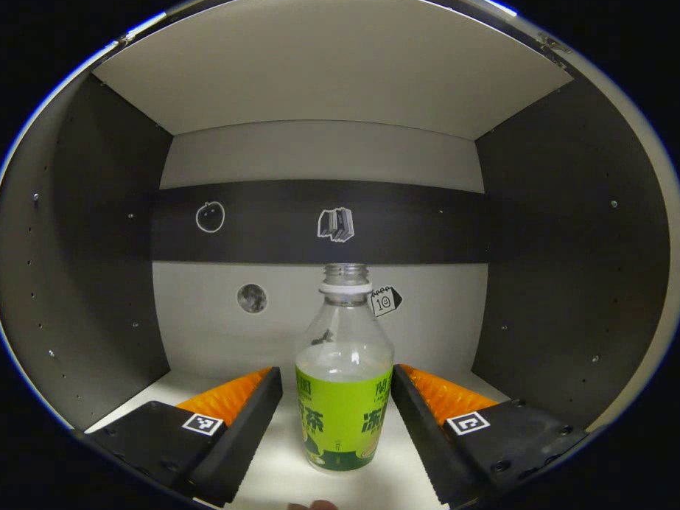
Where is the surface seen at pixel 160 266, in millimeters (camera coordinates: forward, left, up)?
(270, 261, -18)

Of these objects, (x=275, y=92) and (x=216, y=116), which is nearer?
(x=275, y=92)

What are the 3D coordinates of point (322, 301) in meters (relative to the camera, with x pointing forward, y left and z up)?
(0.286, 0.022, -0.066)

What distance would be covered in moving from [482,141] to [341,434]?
453 mm

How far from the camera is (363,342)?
0.125 m

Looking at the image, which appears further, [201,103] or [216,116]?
[216,116]

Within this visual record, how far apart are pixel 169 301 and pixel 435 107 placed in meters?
0.484

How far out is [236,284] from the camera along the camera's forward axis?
0.913ft

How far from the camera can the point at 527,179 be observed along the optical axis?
0.212m

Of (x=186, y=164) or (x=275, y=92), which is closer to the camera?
(x=275, y=92)

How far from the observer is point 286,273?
0.928ft

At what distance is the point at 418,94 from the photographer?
0.219 metres

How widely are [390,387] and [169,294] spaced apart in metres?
0.315

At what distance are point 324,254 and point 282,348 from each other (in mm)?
152

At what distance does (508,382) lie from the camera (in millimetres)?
211

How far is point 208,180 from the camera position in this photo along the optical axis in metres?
0.277

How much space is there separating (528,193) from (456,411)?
11.15 inches

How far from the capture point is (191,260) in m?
0.273

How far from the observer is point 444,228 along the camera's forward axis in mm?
298

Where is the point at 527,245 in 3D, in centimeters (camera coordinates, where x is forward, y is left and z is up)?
(22.4, -23.3, 1.4)

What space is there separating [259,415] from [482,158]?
17.39 inches
